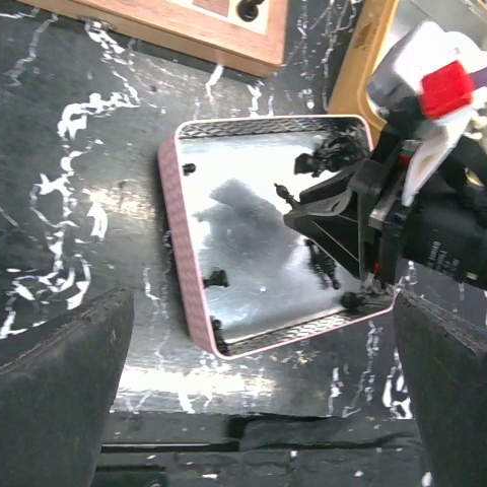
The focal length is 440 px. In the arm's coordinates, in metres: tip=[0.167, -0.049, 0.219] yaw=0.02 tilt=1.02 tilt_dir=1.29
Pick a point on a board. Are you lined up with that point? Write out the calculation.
Board: pixel (199, 27)
Where the gripper would land if it went straight down: (147, 289)
Error right in the image ≈ 0.029 m
Error up in the image ≈ 0.201 m
Image right, in the arm's axes = (cos(yaw), sin(yaw)) = (cos(0.02), sin(0.02)) = (1.000, 0.020)
Image up, in the arm's axes = (-sin(yaw), cos(yaw)) = (-0.020, 1.000)
Move = error right * image right + error up * image up = 0.029 * (1.000, 0.020) + 0.201 * (-0.020, 1.000) = (0.025, 0.202) m
New position = tip + move = (0.167, -0.049) + (0.025, 0.202) = (0.192, 0.153) m
Length of the move = sqrt(0.025^2 + 0.202^2) = 0.204 m
Lined up (within 0.02 m)? 0.204 >= 0.02, so no
